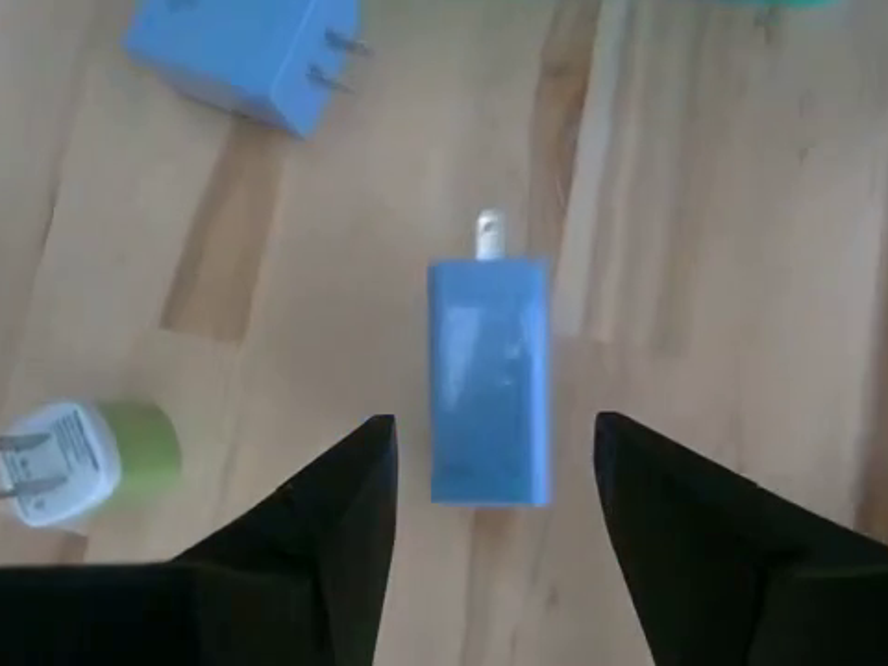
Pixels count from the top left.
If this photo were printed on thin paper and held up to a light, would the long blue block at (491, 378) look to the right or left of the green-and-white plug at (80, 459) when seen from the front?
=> right
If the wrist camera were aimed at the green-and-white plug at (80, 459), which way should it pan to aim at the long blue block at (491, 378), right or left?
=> right
